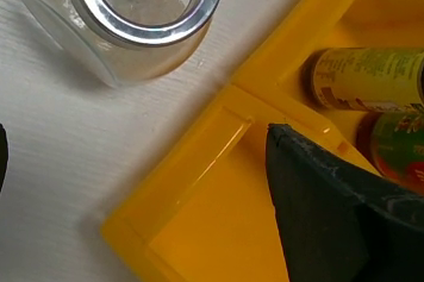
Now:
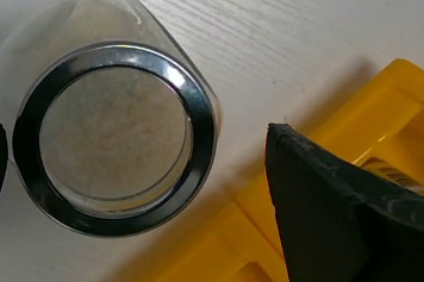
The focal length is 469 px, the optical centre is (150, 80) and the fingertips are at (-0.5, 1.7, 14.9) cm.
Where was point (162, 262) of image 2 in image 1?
[173, 146]
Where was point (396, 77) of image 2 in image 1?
out of view
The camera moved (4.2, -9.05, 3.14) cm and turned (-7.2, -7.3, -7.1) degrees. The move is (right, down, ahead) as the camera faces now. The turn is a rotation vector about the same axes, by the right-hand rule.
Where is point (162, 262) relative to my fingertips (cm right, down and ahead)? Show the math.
Match in image 1: (173, 146)
Lens distortion: small
With the camera's turn undone = (173, 146) rotated by (7.2, 7.3, 7.1) degrees = (228, 93)
Disparity in y = 93 - 262 = -169 px
Pixels from centre = 93 - 80 = 13 px
Depth = (focal length · move down - pixels from centre · move ahead) / disparity = (469 · (-9.05) - 13 · 3.14) / (-169) = (-4244.45 - 40.82) / (-169) = -4285.27 / (-169) = 25.4 cm
Right of the camera = (x - centre x) · depth / focal length = (162 - 150) · 25.4 / 469 = 0.6 cm
Down from the camera = (y - centre y) · depth / focal length = (262 - 80) · 25.4 / 469 = 9.9 cm
From the fingertips = (right, down, depth) - fingertips = (0.6, 9.9, 25.4) - (-0.5, 1.7, 14.9) = (1.1, 8.2, 10.5) cm
Is that point where the fingertips would close? no
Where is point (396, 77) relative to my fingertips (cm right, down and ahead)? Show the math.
Match in image 1: out of view, so can't triangulate
Depth ≈ 24.6 cm
Right of the camera = (x - centre x) · depth / focal length = (396 - 150) · 24.6 / 469 = 12.9 cm
Down from the camera = (y - centre y) · depth / focal length = (77 - 80) · 24.6 / 469 = -0.2 cm
From the fingertips = (right, down, depth) - fingertips = (12.9, -0.2, 24.6) - (-0.5, 1.7, 14.9) = (13.4, -1.9, 9.7) cm
Is that point where the fingertips would close? no
